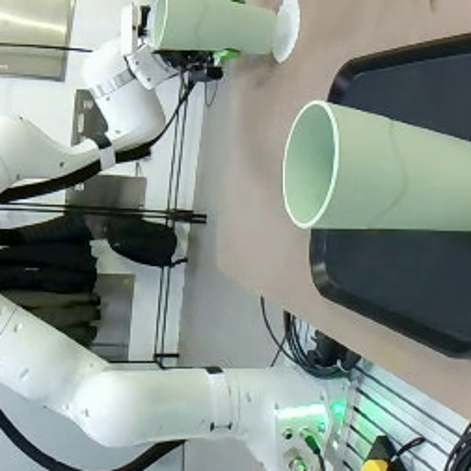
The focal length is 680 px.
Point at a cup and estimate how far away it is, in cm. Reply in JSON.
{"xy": [360, 172], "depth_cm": 41.5}
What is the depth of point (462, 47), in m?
0.510
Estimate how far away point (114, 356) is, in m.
4.515
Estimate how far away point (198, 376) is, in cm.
100.7
